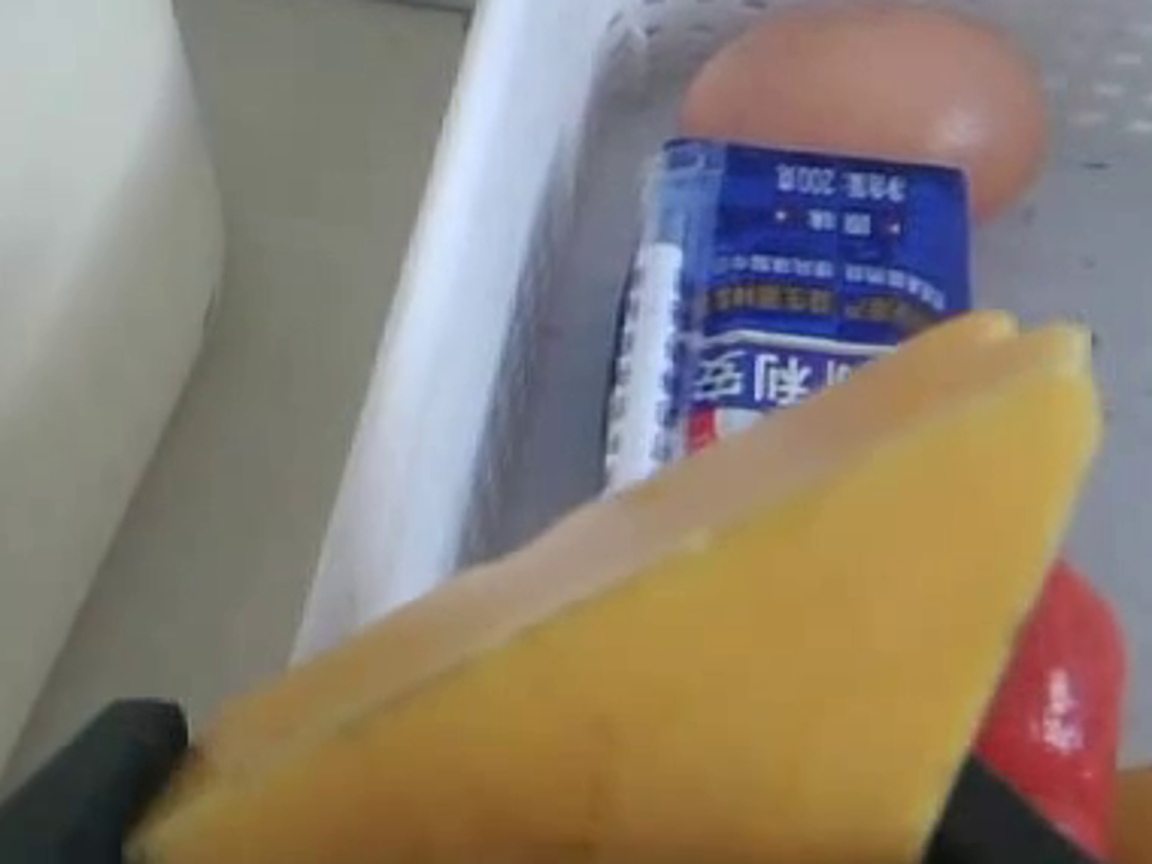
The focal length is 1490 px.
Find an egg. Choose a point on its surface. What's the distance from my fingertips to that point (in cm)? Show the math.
Where the fingertips would meet: at (523, 813), depth ≈ 12.0 cm
Egg: at (856, 77), depth ≈ 22.7 cm
Forward = object depth - fingertip depth = 22.7 - 12.0 = 10.7 cm
Right of the fingertips ≈ 5.2 cm
Down from the fingertips ≈ -8.2 cm
Straight-line distance = √(forward² + right² + down²) = √(10.7² + 5.2² + (-8.2)²) = 14.4 cm
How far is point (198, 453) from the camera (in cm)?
24.5
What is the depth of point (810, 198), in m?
0.204
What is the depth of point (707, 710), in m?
0.090
